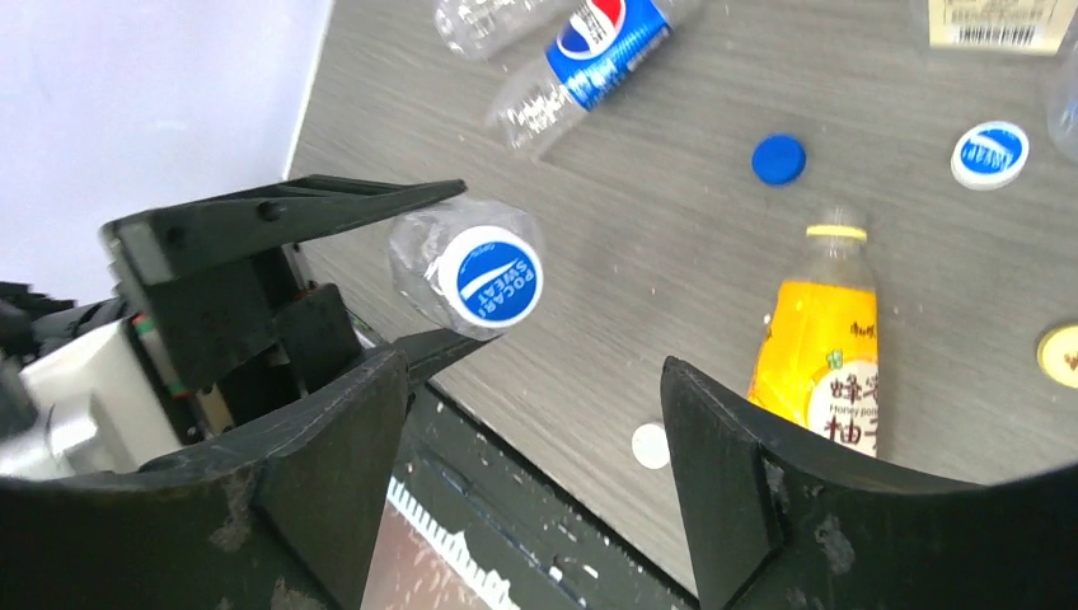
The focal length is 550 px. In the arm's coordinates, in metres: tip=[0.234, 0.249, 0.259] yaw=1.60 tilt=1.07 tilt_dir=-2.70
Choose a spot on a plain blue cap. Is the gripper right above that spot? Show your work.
Plain blue cap: at (779, 151)
Spot straight below the gripper: (764, 351)
Gap right in the picture ≈ 0.015 m
Gap up in the picture ≈ 0.122 m
Picture right, in the arm's axes = (cos(yaw), sin(yaw)) = (cos(1.60), sin(1.60)) = (-0.029, 1.000)
Picture up, in the arm's axes = (-sin(yaw), cos(yaw)) = (-1.000, -0.029)
Move = gap right × picture right + gap up × picture up = 0.015 × (-0.029, 1.000) + 0.122 × (-1.000, -0.029) = (-0.122, 0.011) m
Goal = tip + move = (0.234, 0.249) + (-0.122, 0.011) = (0.112, 0.260) m
Distance to move = √((-0.122)² + 0.011²) = 0.122 m
Lined up (within 0.02 m)? 0.122 ≥ 0.02, so no
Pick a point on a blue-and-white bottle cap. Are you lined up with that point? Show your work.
Blue-and-white bottle cap: at (488, 263)
Spot straight below the gripper: (764, 351)
Gap right in the picture ≈ -0.020 m
Gap up in the picture ≈ 0.031 m
Picture right, in the arm's axes = (cos(yaw), sin(yaw)) = (cos(1.60), sin(1.60)) = (-0.029, 1.000)
Picture up, in the arm's axes = (-sin(yaw), cos(yaw)) = (-1.000, -0.029)
Move = gap right × picture right + gap up × picture up = -0.020 × (-0.029, 1.000) + 0.031 × (-1.000, -0.029) = (-0.030, -0.021) m
Goal = tip + move = (0.234, 0.249) + (-0.030, -0.021) = (0.204, 0.228) m
Distance to move = √((-0.030)² + (-0.021)²) = 0.037 m
Lined up (within 0.02 m)? 0.037 ≥ 0.02, so no
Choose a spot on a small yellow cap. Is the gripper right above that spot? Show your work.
Small yellow cap: at (1049, 348)
Spot straight below the gripper: (764, 351)
Gap right in the picture ≈ 0.134 m
Gap up in the picture ≈ 0.004 m
Picture right, in the arm's axes = (cos(yaw), sin(yaw)) = (cos(1.60), sin(1.60)) = (-0.029, 1.000)
Picture up, in the arm's axes = (-sin(yaw), cos(yaw)) = (-1.000, -0.029)
Move = gap right × picture right + gap up × picture up = 0.134 × (-0.029, 1.000) + 0.004 × (-1.000, -0.029) = (-0.008, 0.134) m
Goal = tip + move = (0.234, 0.249) + (-0.008, 0.134) = (0.226, 0.383) m
Distance to move = √((-0.008)² + 0.134²) = 0.134 m
Lined up (within 0.02 m)? 0.134 ≥ 0.02, so no
